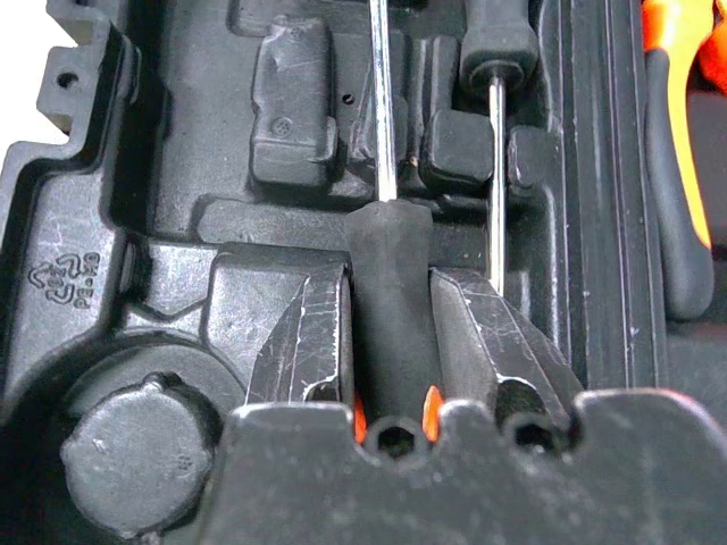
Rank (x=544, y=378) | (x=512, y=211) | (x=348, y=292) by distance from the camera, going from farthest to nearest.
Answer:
(x=512, y=211)
(x=348, y=292)
(x=544, y=378)

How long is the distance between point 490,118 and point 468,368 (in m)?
0.07

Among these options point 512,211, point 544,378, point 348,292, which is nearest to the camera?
point 544,378

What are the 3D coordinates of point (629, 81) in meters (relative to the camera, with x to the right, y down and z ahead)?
(0.072, -0.050, 0.119)

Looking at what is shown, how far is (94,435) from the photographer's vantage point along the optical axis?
0.10 metres

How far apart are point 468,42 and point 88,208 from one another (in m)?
0.11

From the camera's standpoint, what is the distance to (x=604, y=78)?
120mm

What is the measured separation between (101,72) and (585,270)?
12.7cm

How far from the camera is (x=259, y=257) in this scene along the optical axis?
10.8cm

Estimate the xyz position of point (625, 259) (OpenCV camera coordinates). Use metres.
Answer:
(0.065, -0.002, 0.109)

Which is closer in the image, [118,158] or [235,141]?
[118,158]

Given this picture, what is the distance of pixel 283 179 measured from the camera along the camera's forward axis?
116 mm

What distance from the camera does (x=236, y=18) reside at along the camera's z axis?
5.55 inches

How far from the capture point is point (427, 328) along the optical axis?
0.10 meters

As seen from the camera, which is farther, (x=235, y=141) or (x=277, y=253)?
(x=235, y=141)

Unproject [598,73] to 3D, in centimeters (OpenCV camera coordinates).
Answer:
(6.4, -5.3, 12.0)

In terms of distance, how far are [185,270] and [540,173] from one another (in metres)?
0.09

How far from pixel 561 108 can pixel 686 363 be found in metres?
0.07

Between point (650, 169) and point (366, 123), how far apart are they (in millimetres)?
75

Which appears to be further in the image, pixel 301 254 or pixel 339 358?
pixel 301 254

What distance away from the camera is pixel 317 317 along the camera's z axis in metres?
0.08

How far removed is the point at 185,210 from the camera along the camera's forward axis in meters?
0.13

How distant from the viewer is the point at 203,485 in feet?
0.32
